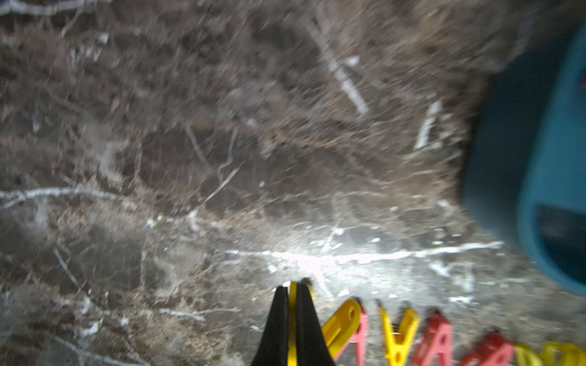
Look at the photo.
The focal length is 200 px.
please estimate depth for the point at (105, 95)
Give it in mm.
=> 189 mm.
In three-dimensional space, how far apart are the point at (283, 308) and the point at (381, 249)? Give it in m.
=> 0.142 m.
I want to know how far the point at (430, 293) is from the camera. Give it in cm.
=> 19.0 cm.
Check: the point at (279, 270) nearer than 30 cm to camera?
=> Yes.
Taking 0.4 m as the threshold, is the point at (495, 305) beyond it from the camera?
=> No.
